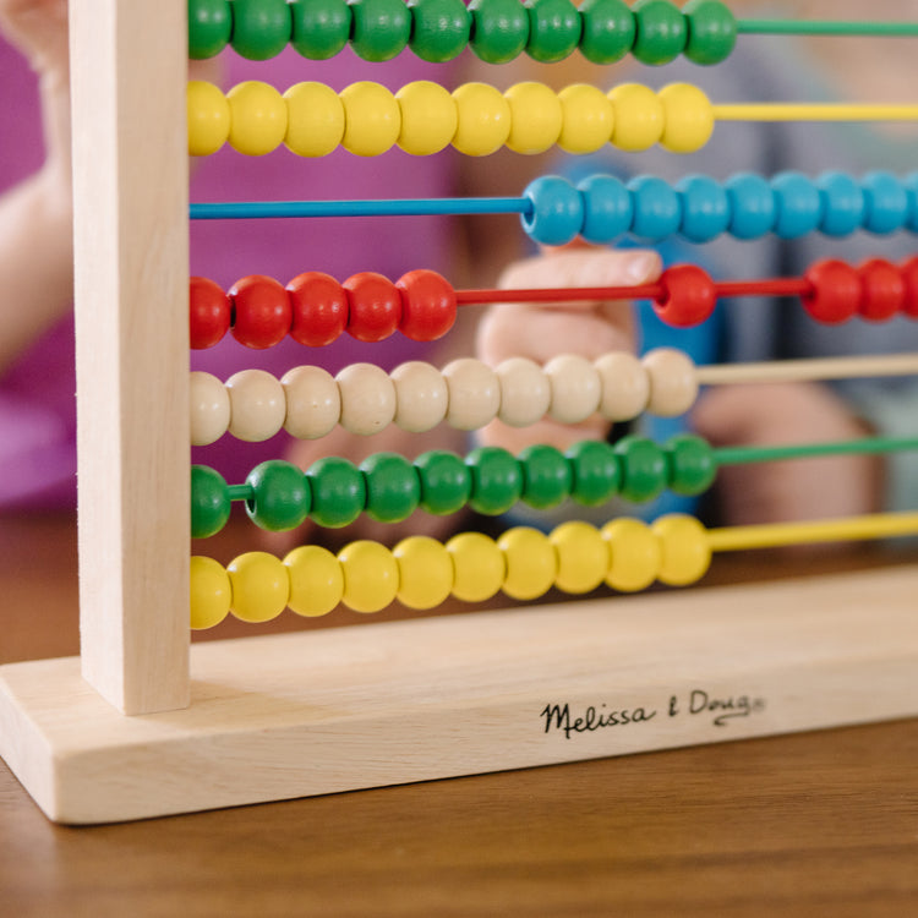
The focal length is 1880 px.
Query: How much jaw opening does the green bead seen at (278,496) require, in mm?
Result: approximately 20 millimetres
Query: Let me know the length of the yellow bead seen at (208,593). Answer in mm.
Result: approximately 18 millimetres
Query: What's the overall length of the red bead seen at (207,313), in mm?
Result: approximately 18 millimetres
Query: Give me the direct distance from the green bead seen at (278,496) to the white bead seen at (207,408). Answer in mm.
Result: approximately 34 millimetres
